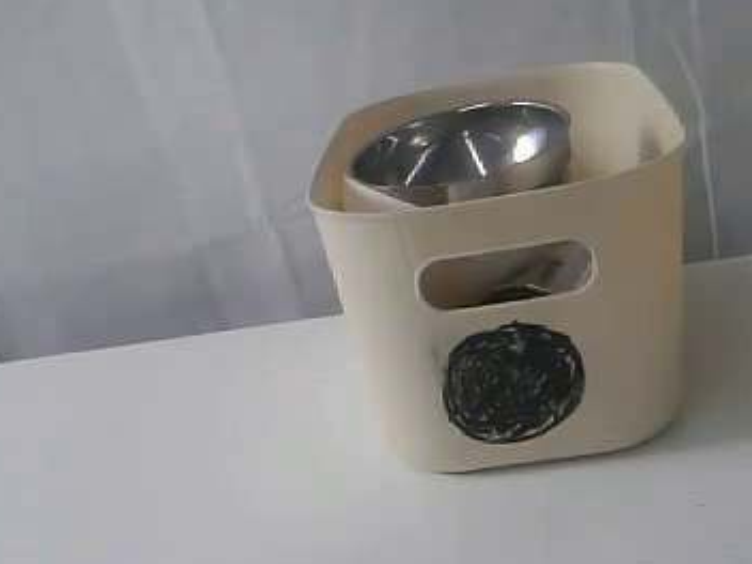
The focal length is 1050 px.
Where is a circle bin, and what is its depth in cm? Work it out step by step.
Location: (558, 374)
Endpoints: (341, 303), (680, 241)
Apparent size = √((680 - 341)² + (303 - 241)²) = 345 px
Actual size ≈ 15.6 cm
Distance from the camera = focal length × actual size / apparent size = 1050 × 15.6 / 345 = 47.5 cm
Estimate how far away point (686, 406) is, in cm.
54.8
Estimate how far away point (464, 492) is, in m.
0.514
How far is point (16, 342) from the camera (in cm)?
86.0
